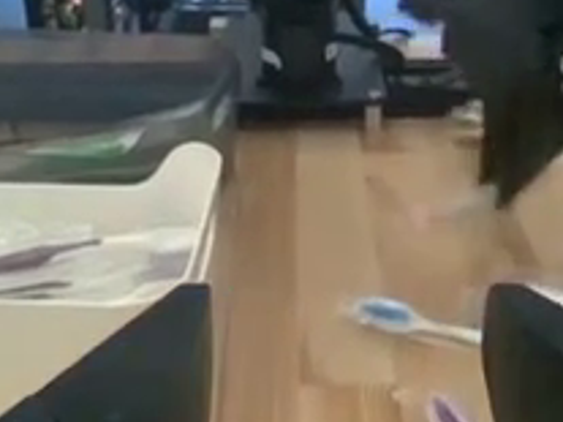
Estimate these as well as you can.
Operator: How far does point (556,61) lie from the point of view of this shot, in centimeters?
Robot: 39.3 centimeters
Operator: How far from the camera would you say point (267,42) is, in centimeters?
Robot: 64.5 centimeters
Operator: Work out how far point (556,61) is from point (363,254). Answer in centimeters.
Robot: 15.6 centimeters
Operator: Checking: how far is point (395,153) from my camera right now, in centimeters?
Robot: 59.9 centimeters
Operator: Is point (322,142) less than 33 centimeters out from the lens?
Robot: nope
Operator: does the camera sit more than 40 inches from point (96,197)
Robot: nope
